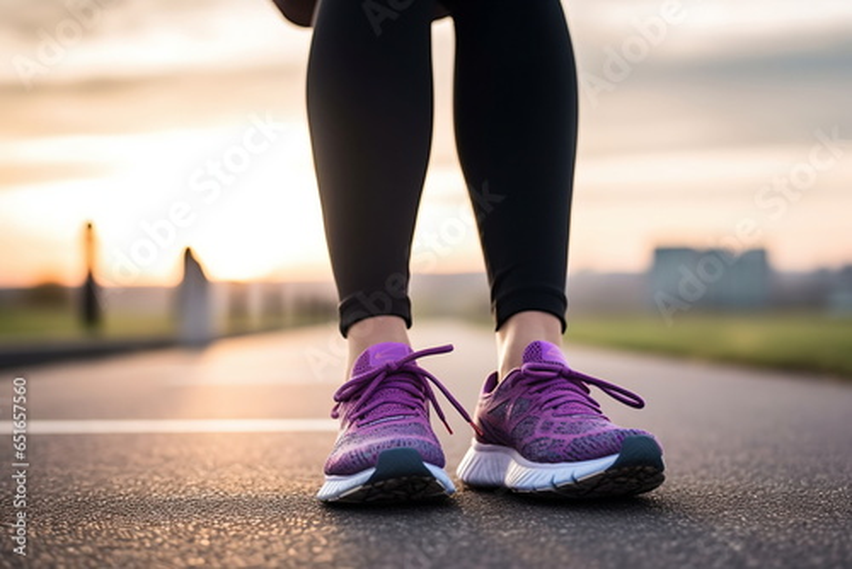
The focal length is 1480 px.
Give me the depth of the knit shoe upper seen at [551, 411]. [meters] No need to be exact. Leave out the unit.
Answer:
1.2
Give me the depth of the purple running shoe seen at [558, 435]. [meters] No need to be exact. Leave out the unit.
Answer:
1.2
Give me the depth of the white midsole seen at [522, 469]. [meters] No need to be exact. Leave out the unit.
Answer:
1.2
Give me the depth of the shoe outsole seen at [568, 476]. [meters] No need to be exact. Leave out the unit.
Answer:
1.1
Give me the depth of the spot at pixel [471, 87]. [meters] No need to be exact. Leave out the unit.
Answer:
1.3
Give me the depth of the spot at pixel [362, 19]. [meters] No need to be exact. Leave out the unit.
Answer:
1.2
